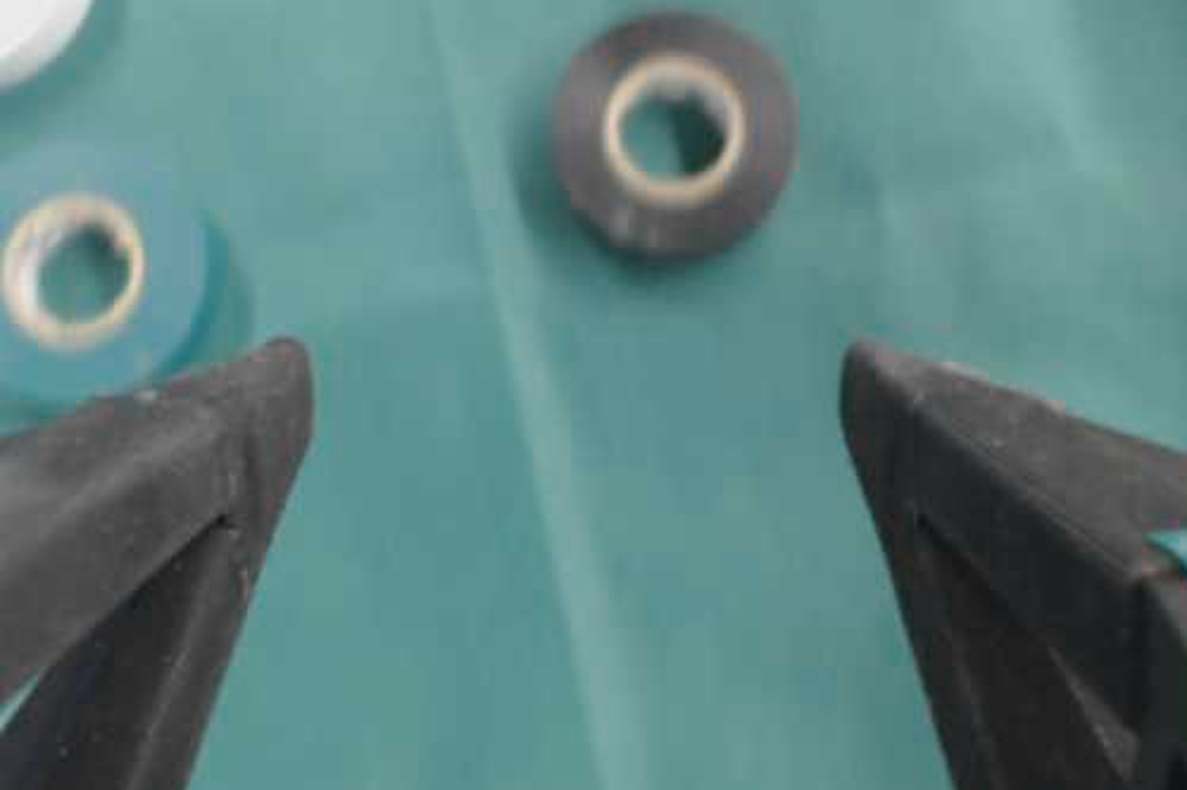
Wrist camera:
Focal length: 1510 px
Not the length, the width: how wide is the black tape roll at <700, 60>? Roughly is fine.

6cm.

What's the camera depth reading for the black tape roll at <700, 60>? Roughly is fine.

41cm.

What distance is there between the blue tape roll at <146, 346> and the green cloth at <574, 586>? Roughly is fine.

13cm.

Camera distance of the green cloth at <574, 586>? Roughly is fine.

41cm.

